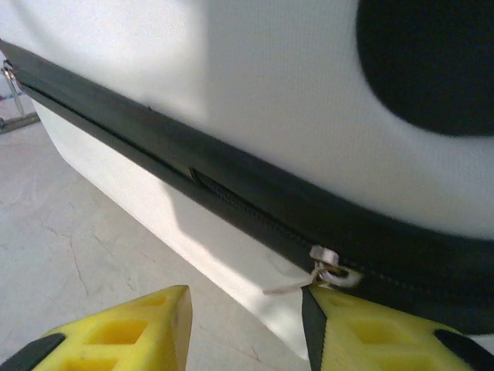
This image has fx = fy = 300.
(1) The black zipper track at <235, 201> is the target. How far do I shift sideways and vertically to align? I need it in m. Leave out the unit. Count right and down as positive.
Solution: -0.004, -0.027
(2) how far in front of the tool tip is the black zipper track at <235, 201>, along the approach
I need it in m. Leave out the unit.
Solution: 0.014
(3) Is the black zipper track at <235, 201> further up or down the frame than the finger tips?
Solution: up
